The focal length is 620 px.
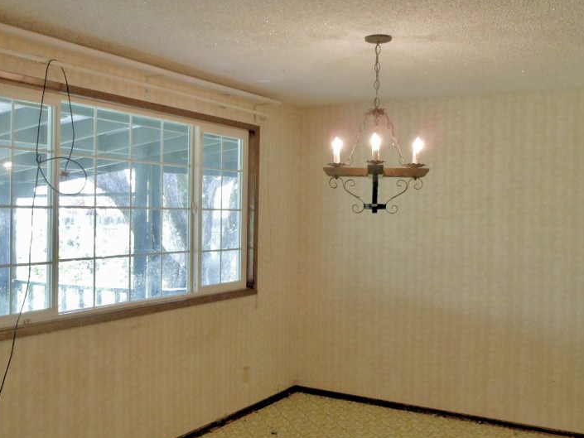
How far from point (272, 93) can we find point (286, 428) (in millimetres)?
2441

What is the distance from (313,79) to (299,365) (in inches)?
100

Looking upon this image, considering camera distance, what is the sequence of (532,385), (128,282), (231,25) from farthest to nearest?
(532,385) > (128,282) > (231,25)

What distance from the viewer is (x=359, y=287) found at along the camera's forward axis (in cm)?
514

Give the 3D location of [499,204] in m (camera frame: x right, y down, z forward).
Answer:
(1.52, -0.11, 4.61)

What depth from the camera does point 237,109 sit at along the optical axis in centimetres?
447

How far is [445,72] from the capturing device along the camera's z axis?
3869mm

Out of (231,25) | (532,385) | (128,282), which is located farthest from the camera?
(532,385)

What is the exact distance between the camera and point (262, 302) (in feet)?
16.2

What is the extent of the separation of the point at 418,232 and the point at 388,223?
10.3 inches

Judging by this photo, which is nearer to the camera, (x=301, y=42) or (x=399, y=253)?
(x=301, y=42)

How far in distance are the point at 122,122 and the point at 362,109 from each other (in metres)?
2.12

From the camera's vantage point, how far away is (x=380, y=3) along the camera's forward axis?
2564mm

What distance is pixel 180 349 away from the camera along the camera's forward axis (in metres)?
4.10

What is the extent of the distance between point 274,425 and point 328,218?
5.75ft

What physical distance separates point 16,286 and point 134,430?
1.23 meters

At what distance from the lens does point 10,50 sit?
115 inches

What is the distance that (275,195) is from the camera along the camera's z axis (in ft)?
16.7

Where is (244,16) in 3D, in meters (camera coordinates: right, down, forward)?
(-0.21, -0.90, 2.76)

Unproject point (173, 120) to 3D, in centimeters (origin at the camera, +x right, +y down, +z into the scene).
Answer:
(-78, -64, 404)

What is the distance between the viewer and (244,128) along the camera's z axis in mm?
4685

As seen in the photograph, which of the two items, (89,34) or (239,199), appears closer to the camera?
(89,34)

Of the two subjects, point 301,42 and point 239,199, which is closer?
point 301,42
